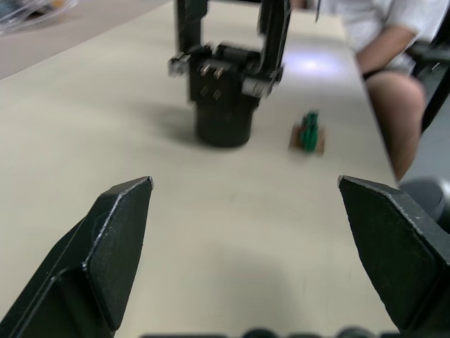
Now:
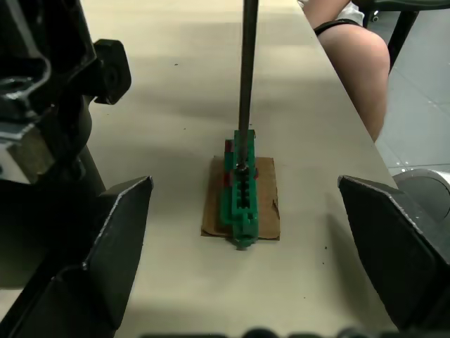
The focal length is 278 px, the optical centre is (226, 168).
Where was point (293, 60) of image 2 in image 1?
[338, 90]
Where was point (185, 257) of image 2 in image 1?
[276, 158]
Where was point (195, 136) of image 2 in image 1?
[280, 118]
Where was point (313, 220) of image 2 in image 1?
[334, 156]
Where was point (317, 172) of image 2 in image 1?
[340, 141]
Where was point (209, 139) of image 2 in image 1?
[286, 120]
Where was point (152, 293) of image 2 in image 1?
[263, 166]
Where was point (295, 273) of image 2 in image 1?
[323, 170]
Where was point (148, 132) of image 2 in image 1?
[255, 112]
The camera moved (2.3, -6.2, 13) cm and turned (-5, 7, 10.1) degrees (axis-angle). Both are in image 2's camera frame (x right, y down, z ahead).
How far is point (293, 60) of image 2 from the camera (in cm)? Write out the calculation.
In image 1: (338, 90)
Lens distortion: small
Corrected for the turn = (338, 90) rotated by (5, -7, -10.1) degrees = (286, 51)
Parallax in y = 51 - 60 = -9 px, too small to triangulate
Depth by eye ~ 21.0 cm
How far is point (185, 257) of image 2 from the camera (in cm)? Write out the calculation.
In image 1: (276, 158)
Lens distortion: small
Corrected for the turn = (276, 158) rotated by (5, -7, -10.1) degrees = (237, 128)
Parallax in y = 128 - 257 = -129 px
Pixels from centre = 128 - 168 = -40 px
Depth = (focal length * move down - pixels from centre * move ahead) / parallax = (278 * (-6.2) - (-40) * 13) / (-129) = (-1723.6 - (-520)) / (-129) = -1203.6 / (-129) = 9.3 cm
